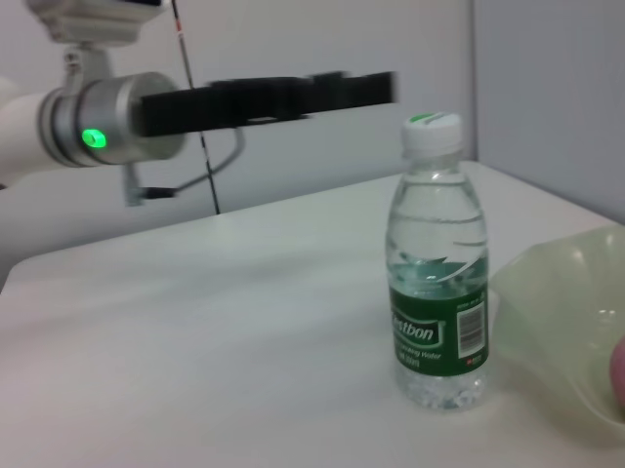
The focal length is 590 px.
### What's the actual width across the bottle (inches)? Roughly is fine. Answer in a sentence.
The bottle measures 2 inches across.

